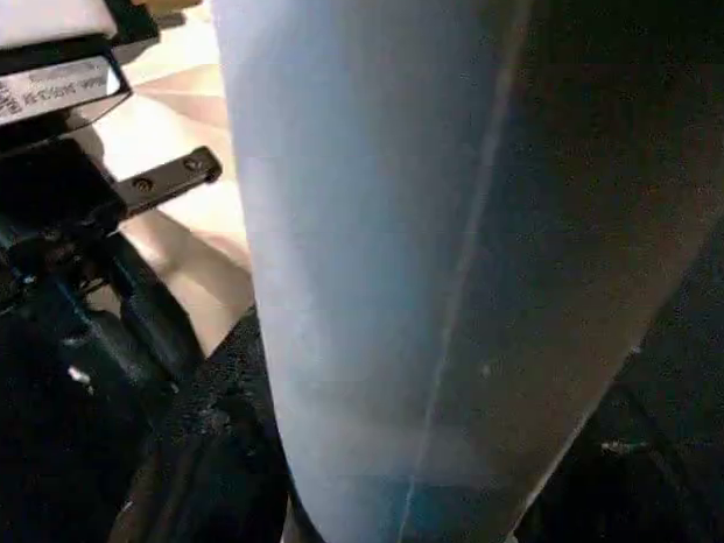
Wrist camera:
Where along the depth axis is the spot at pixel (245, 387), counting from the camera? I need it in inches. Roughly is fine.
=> 3 in
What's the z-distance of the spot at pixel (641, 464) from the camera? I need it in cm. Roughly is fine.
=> 7 cm
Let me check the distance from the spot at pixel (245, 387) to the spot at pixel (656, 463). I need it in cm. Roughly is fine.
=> 6 cm
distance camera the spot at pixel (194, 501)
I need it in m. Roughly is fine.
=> 0.06 m
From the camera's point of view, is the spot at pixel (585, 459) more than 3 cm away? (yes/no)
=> Yes
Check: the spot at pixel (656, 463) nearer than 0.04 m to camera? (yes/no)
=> No
